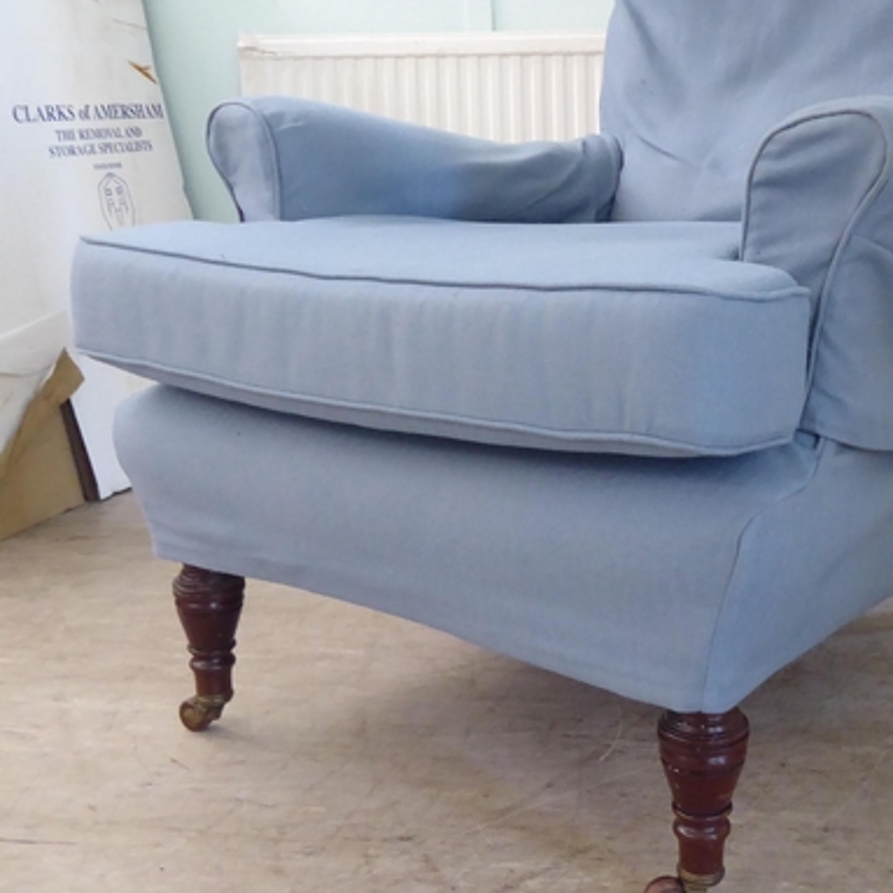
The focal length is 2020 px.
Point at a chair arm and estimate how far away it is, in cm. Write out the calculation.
Position in the image: (399, 166)
Opposite edges: (208, 148), (614, 190)
Span in pixels = sqrt((614 - 208)**2 + (190 - 148)**2) = 408 px
Actual span ~ 46.4 cm
Distance from the camera = focal length * actual span / span in pixels = 2020 * 46.4 / 408 = 229.7 cm
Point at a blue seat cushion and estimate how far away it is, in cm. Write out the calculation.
Position in the image: (460, 329)
Opposite edges: (75, 294), (803, 350)
Span in pixels = sqrt((803 - 75)**2 + (350 - 294)**2) = 730 px
Actual span ~ 62.8 cm
Distance from the camera = focal length * actual span / span in pixels = 2020 * 62.8 / 730 = 173.8 cm
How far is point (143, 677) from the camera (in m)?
2.26
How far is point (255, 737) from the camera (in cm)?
209.0
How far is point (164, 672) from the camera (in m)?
2.27
